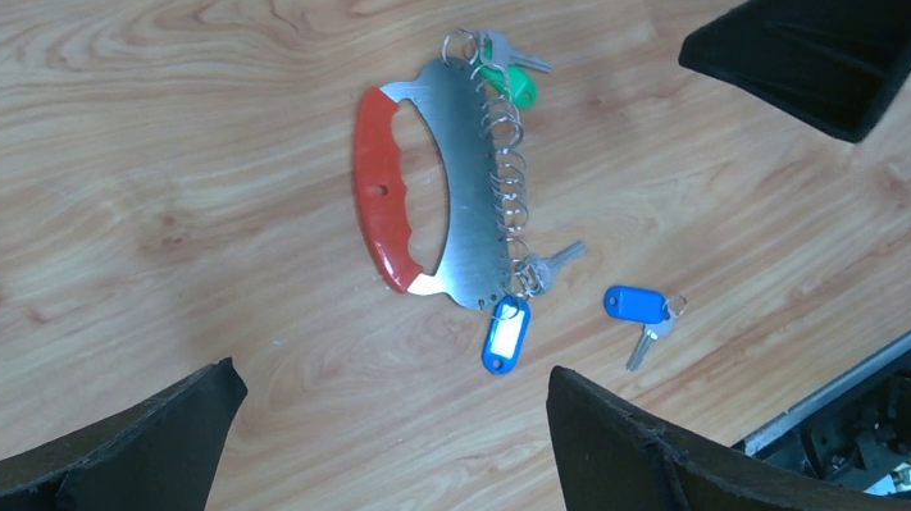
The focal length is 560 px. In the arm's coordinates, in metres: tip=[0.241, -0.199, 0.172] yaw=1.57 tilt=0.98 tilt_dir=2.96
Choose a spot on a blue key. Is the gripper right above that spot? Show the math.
Blue key: at (636, 305)
Spot straight below the gripper: (307, 359)
Offset right in the picture ≈ 0.215 m
Offset up in the picture ≈ 0.038 m
Picture right, in the arm's axes = (cos(yaw), sin(yaw)) = (cos(1.57), sin(1.57)) = (0.001, 1.000)
Picture up, in the arm's axes = (-sin(yaw), cos(yaw)) = (-1.000, 0.001)
Move = offset right · picture right + offset up · picture up = 0.215 · (0.001, 1.000) + 0.038 · (-1.000, 0.001) = (-0.038, 0.215) m
Target = tip + move = (0.241, -0.199) + (-0.038, 0.215) = (0.203, 0.016) m
Distance to move = √((-0.038)² + 0.215²) = 0.218 m
Lined up (within 0.02 m)? 0.218 ≥ 0.02, so no
